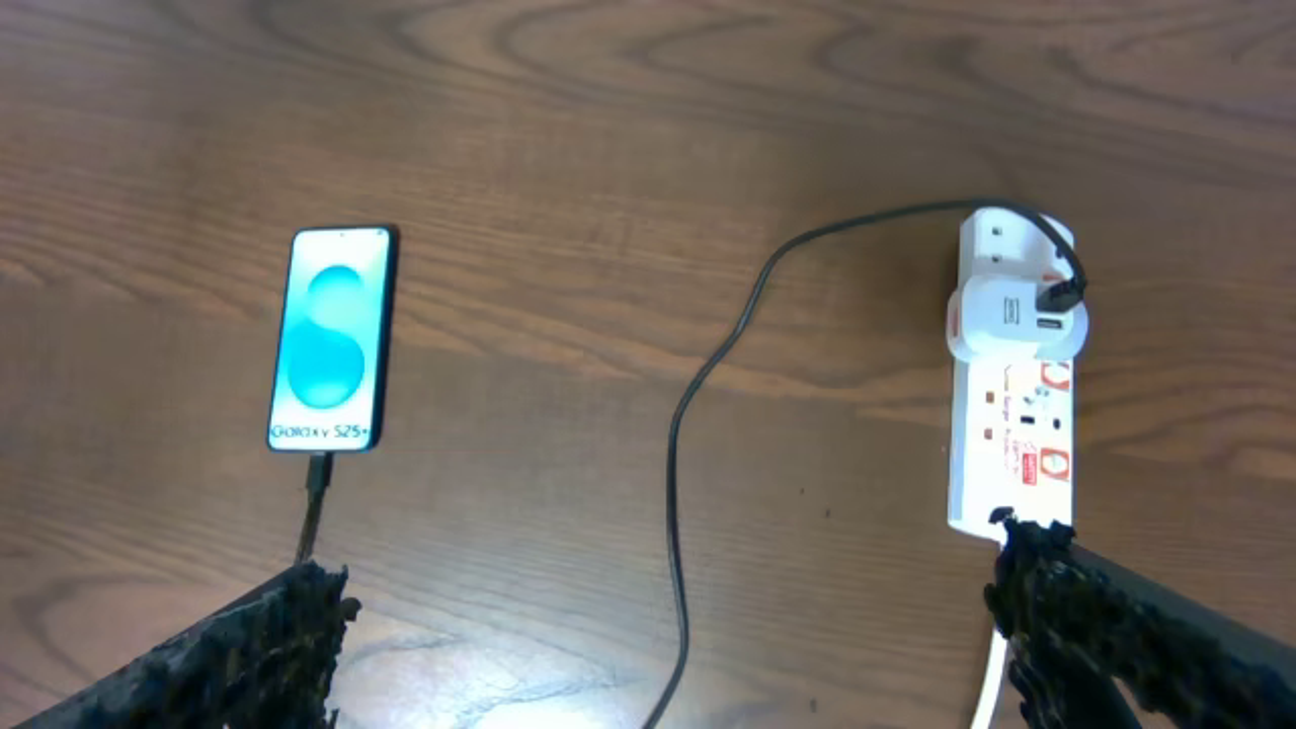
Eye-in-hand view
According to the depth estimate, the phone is 44.6 cm from the camera.
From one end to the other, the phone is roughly 15.6 cm.
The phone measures 7.7 cm across.
